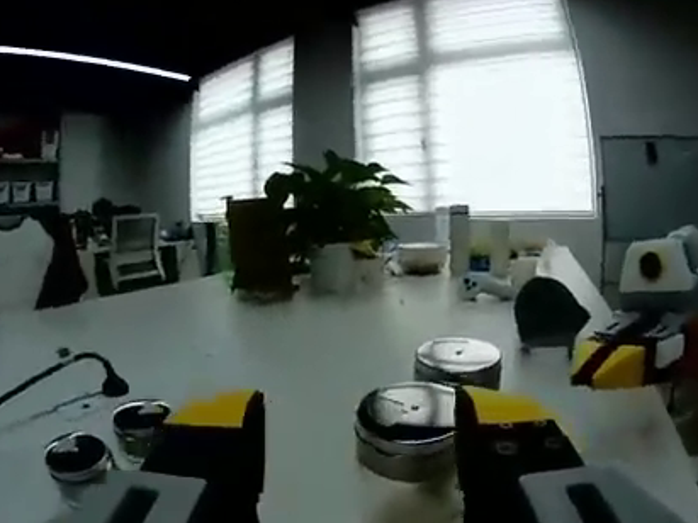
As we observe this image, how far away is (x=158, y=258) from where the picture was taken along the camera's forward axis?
2.69m

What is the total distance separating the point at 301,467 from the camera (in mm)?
268

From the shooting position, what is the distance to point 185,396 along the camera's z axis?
1.249 feet

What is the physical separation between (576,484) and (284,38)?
3.75 metres

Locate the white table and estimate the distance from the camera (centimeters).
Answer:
[284, 342], 58.5 centimeters

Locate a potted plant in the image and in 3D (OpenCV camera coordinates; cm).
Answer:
[335,209], at (-3.5, -13.3, 90.9)

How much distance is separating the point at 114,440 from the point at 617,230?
2.28 meters

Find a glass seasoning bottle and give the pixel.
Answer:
(406, 494)

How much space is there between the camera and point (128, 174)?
434.8 cm

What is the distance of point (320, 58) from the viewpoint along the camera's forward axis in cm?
280.0

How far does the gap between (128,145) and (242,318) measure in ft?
16.57

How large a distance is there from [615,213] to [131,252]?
341.8 centimetres

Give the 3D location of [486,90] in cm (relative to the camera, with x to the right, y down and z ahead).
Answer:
(95.8, -118.0, 214.7)

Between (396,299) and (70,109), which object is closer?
(396,299)

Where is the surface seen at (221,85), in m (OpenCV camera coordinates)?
(-1.519, -2.028, 3.624)

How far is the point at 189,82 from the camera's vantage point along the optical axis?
12.626 ft

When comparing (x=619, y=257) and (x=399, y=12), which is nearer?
(x=619, y=257)

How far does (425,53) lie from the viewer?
7.660 ft

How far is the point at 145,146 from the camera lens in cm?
443.9

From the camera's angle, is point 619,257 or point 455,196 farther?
point 455,196
